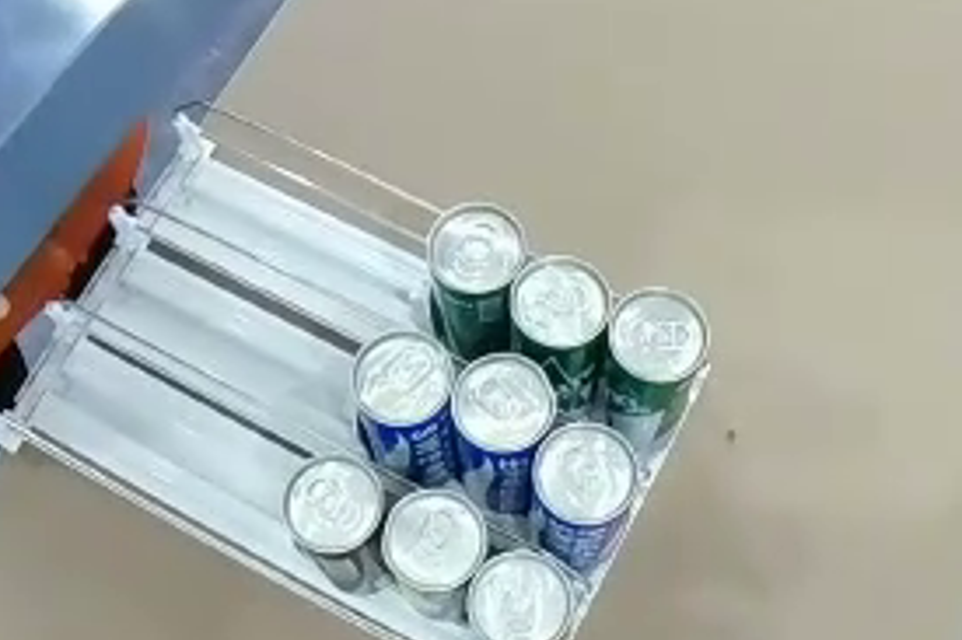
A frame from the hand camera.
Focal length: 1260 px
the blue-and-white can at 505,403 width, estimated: 4.3 centimetres
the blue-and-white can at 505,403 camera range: 61.7 centimetres
